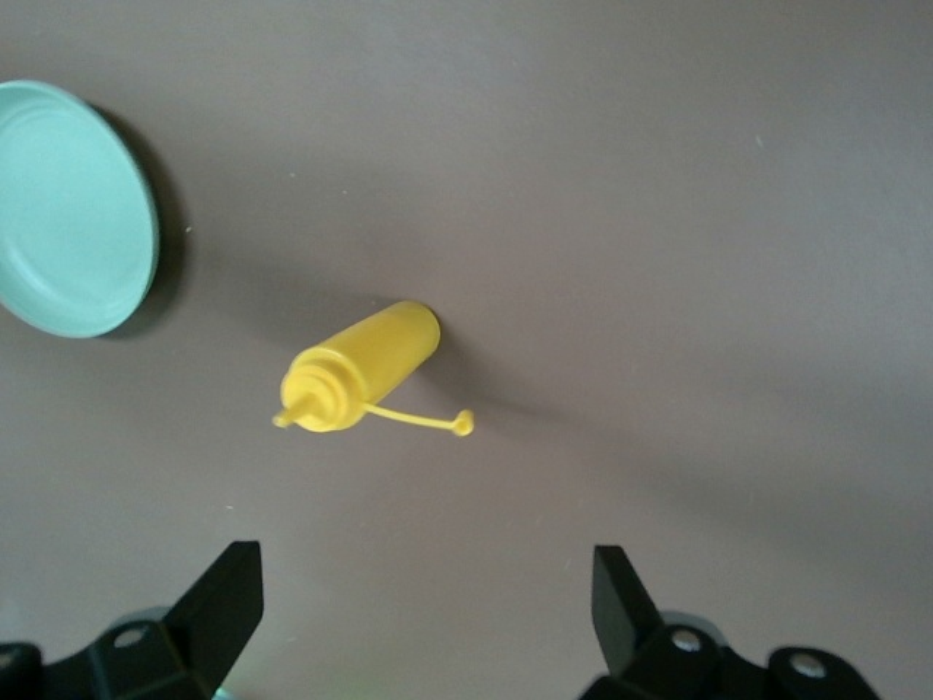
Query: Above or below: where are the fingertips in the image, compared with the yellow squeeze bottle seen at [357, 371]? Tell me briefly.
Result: The fingertips appear below the yellow squeeze bottle seen at [357, 371] in the image.
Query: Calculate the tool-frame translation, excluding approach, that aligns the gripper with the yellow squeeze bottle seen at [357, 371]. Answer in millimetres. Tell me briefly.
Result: You'd move 48 mm left and 33 mm up.
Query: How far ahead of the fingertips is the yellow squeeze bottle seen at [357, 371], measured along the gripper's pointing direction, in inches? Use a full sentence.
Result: Only counting the approach direction, the yellow squeeze bottle seen at [357, 371] is forward of the fingertip plane by 5.7 in.
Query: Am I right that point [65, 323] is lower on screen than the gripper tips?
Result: No.
